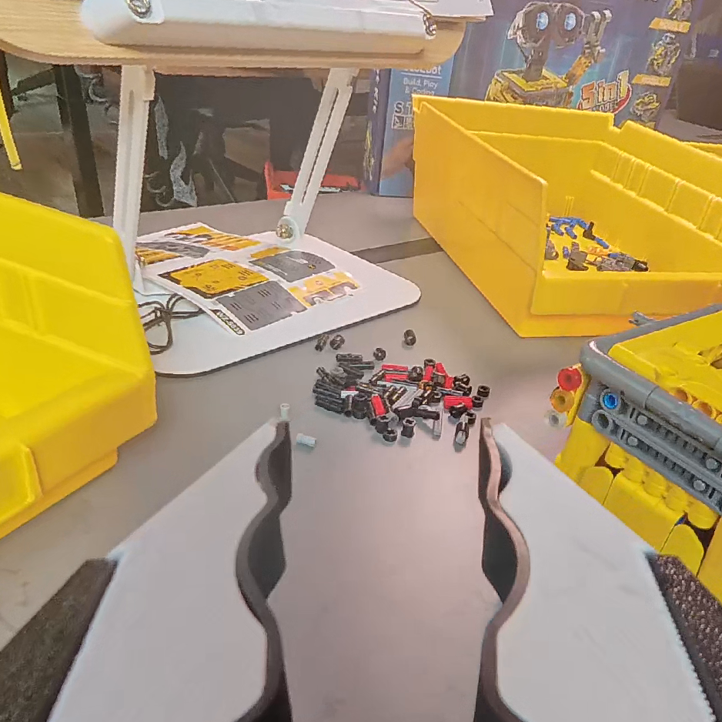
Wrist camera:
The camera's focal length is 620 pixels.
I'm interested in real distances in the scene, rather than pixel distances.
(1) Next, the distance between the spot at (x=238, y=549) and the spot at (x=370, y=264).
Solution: around 44.7 centimetres
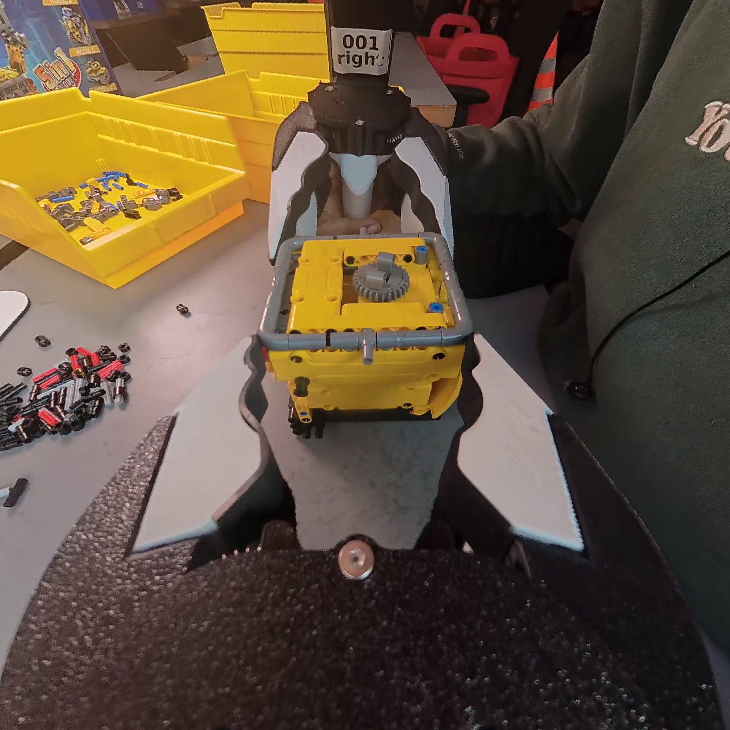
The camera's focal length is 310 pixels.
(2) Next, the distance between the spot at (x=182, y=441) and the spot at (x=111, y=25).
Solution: around 99.9 centimetres
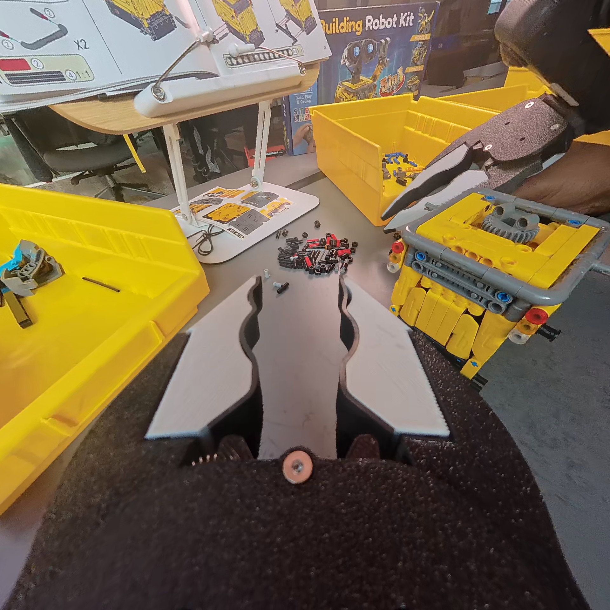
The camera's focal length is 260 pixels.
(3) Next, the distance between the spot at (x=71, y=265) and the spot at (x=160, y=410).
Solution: around 34.9 centimetres
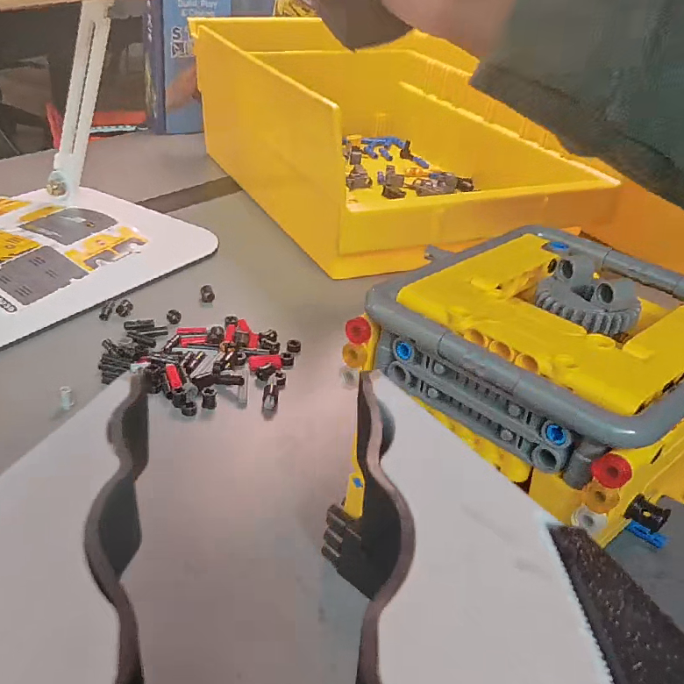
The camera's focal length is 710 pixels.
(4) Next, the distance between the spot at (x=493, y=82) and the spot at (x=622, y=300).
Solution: around 17.8 centimetres
